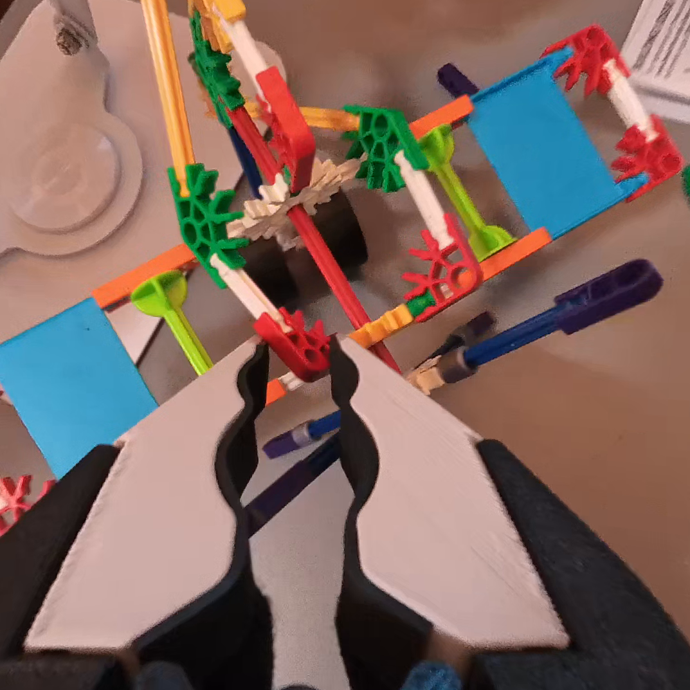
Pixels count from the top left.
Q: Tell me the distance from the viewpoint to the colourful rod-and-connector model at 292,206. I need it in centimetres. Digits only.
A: 16.3
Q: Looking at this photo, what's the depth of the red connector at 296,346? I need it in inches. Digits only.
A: 5.7
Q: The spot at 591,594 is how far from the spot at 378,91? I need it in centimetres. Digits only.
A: 26.8
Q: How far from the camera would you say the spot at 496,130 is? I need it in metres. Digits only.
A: 0.184
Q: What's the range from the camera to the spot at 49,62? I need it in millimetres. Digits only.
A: 299
